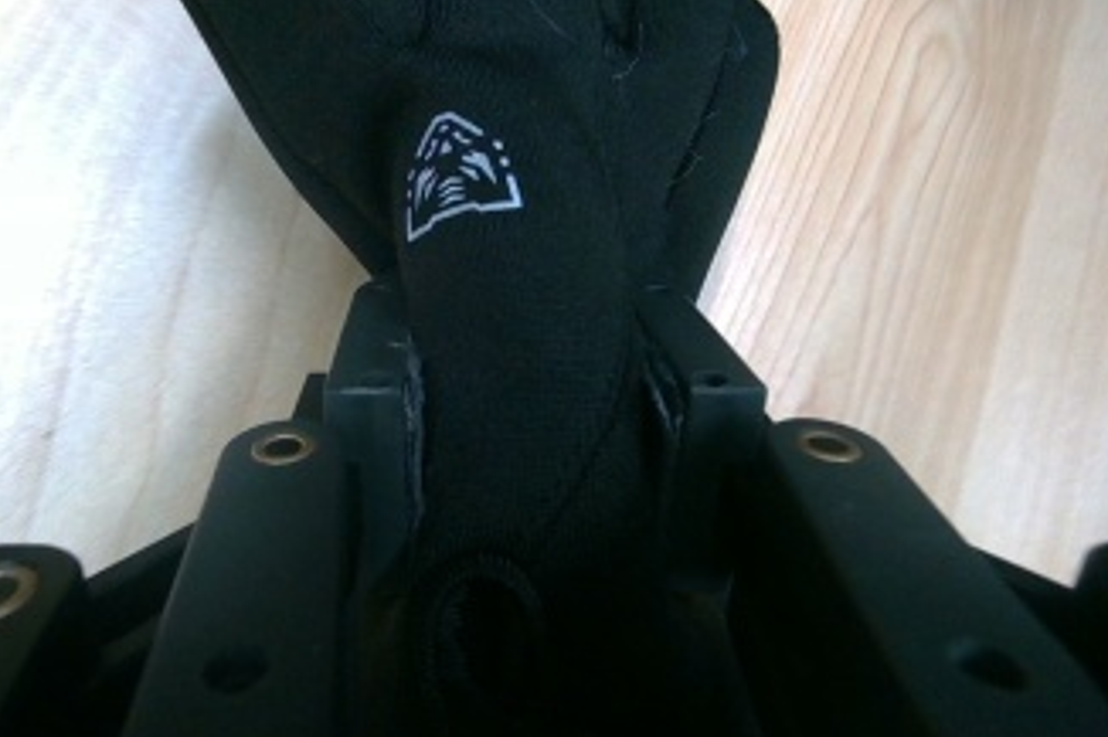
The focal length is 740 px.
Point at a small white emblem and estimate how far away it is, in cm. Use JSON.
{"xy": [460, 178], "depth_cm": 9.3}
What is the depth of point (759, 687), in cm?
7.6
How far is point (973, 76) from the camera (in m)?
0.185
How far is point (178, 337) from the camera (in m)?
0.132
